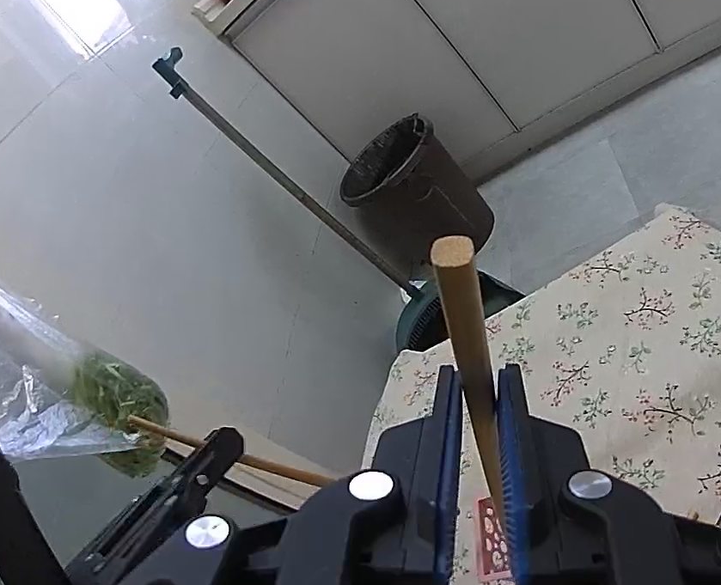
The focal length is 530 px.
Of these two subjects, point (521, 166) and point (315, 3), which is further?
point (521, 166)

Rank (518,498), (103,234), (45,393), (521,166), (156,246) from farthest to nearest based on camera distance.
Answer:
(521,166)
(156,246)
(103,234)
(45,393)
(518,498)

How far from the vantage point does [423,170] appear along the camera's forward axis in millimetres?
1067

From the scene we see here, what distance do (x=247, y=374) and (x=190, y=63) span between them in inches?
25.76

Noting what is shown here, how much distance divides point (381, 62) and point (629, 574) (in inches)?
47.78

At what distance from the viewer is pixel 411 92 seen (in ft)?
3.88

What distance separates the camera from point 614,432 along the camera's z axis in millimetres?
440

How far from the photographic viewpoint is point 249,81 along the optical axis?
3.805ft

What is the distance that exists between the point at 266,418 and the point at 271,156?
0.57 m

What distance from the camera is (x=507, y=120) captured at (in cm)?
120.0

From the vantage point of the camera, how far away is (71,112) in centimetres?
73.6

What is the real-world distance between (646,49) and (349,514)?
1264 millimetres

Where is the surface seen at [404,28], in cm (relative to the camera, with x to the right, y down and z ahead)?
(7.6, -57.8, 106.4)

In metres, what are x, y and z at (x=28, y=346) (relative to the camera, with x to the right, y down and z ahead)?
(-0.286, 0.050, 0.385)

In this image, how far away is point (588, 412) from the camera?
47.4 centimetres

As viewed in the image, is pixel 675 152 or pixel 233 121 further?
pixel 233 121

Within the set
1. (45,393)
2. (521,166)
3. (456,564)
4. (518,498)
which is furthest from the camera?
(521,166)

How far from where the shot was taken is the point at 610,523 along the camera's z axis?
6.7cm

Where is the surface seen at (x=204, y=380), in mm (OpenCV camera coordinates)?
(-238, 132, 766)

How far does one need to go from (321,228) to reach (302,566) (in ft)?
3.61

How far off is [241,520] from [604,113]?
3.837ft

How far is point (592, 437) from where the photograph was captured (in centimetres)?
45.5

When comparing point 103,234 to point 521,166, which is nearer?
point 103,234
